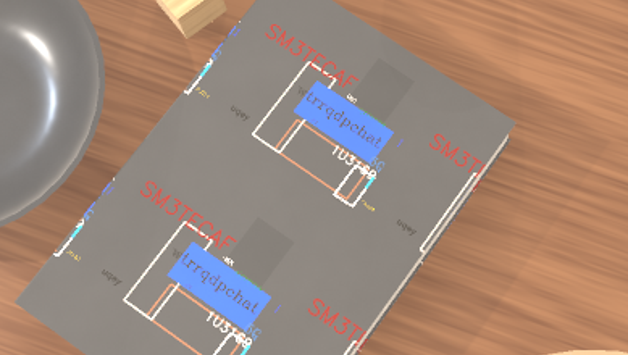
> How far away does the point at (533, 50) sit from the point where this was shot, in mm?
About 601 millimeters
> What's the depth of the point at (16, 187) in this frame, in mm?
About 591 millimeters
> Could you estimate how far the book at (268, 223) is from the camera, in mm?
About 556 millimeters
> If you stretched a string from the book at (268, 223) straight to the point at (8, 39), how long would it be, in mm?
About 180 millimeters
